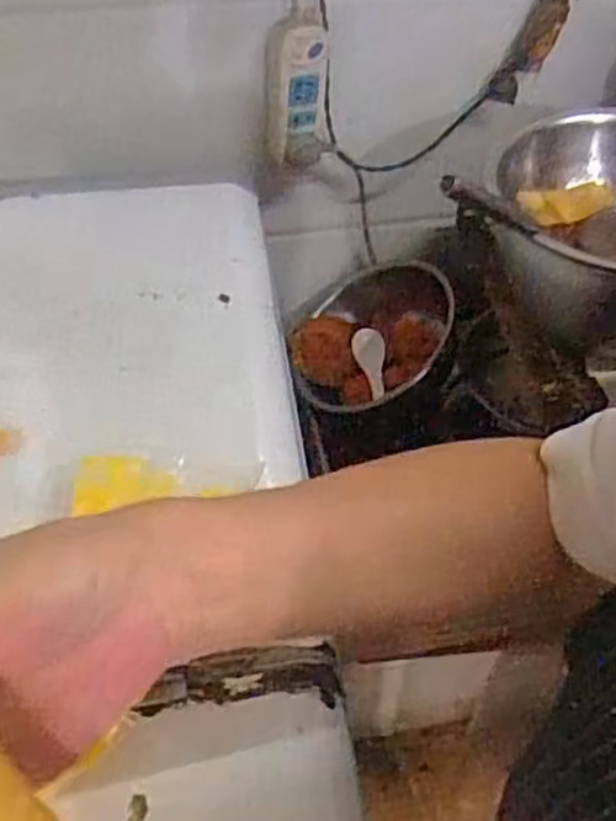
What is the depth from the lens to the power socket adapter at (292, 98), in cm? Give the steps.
Edges: (297, 10), (295, 166)
Actual span across the line of sight ≈ 17.2 cm
Apparent span = sqrt((297 - 295)^2 + (166 - 10)^2) = 156 px
Focal length ≈ 860 px
Distance = focal length * actual span / apparent span = 860 * 17.2 / 156 = 94.8 cm
